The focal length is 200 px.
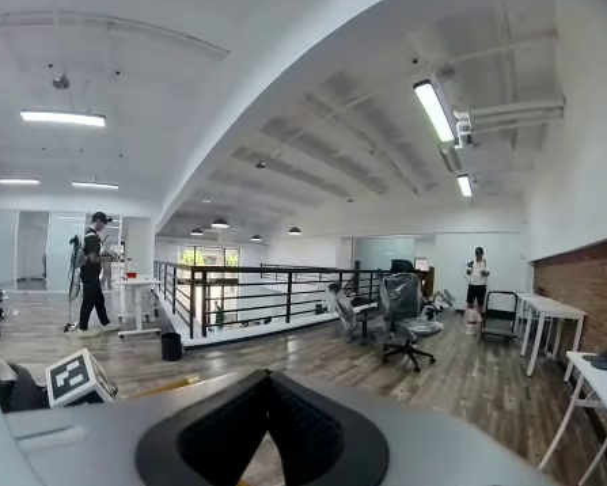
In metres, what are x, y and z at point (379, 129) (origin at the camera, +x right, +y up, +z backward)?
(1.337, 1.956, -3.353)

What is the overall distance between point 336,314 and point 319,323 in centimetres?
57.7

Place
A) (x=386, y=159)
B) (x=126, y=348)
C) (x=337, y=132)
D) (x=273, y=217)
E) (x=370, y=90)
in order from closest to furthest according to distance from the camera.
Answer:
(x=126, y=348), (x=370, y=90), (x=337, y=132), (x=386, y=159), (x=273, y=217)

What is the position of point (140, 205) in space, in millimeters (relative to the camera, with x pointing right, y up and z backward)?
(-4658, 1236, -4849)

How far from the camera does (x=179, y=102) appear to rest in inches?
102.78

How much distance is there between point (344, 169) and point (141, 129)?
14.481 ft

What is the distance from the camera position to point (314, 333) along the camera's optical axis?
3.019m

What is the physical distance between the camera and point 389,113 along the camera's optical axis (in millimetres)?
2922

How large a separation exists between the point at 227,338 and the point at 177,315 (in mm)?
1164

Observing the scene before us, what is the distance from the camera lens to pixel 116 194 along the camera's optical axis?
14.462 ft

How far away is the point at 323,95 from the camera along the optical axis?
2.573 m

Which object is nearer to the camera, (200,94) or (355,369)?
(355,369)

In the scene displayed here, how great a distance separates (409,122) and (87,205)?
768.7cm

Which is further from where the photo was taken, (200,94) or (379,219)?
(379,219)

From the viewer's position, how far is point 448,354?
2.251 m

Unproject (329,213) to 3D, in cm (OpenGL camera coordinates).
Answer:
(74.9, 84.7, -599.8)

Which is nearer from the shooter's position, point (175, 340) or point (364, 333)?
point (175, 340)

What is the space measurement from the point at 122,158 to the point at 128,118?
1.779 meters

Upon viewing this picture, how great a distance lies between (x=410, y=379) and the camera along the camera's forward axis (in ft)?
5.628

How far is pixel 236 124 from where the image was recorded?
4.692 feet

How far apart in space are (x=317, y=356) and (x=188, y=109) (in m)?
4.156

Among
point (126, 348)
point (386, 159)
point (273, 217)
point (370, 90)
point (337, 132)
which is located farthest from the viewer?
point (273, 217)

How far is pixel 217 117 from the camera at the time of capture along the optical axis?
1804mm
